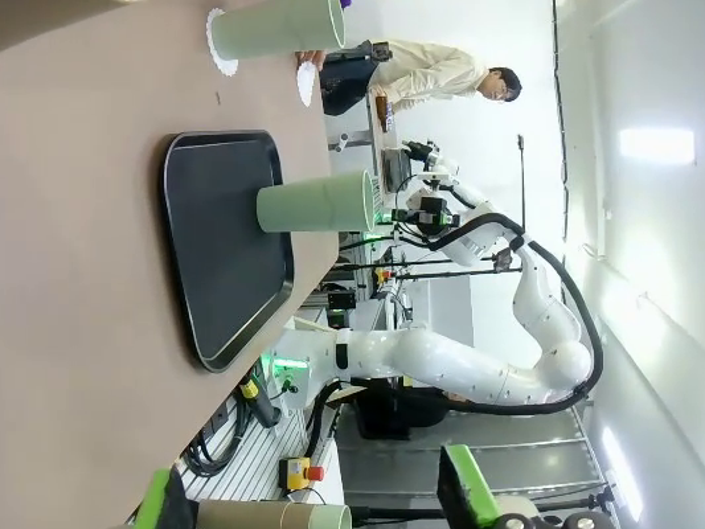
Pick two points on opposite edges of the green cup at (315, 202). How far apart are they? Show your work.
True span ~ 7.1 cm
Edge pixels: (315, 178), (316, 230)
Span in pixels = sqrt((316 - 315)**2 + (230 - 178)**2) = 52 px
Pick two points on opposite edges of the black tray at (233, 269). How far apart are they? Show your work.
True span ~ 26.2 cm
Edge pixels: (213, 132), (244, 345)
Span in pixels = sqrt((244 - 213)**2 + (345 - 132)**2) = 215 px
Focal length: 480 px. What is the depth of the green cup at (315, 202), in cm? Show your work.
Depth = focal length * true span / span in pixels = 480 * 7.1 / 52 = 65.5 cm
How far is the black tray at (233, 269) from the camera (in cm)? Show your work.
Depth = focal length * true span / span in pixels = 480 * 26.2 / 215 = 58.5 cm
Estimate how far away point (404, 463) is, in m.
3.757
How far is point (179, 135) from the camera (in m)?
0.442
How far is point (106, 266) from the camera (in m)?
0.361
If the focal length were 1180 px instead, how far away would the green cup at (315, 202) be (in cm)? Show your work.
Depth = focal length * true span / span in pixels = 1180 * 7.1 / 52 = 161.1 cm
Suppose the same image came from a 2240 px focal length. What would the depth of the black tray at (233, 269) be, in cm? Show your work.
Depth = focal length * true span / span in pixels = 2240 * 26.2 / 215 = 273.0 cm
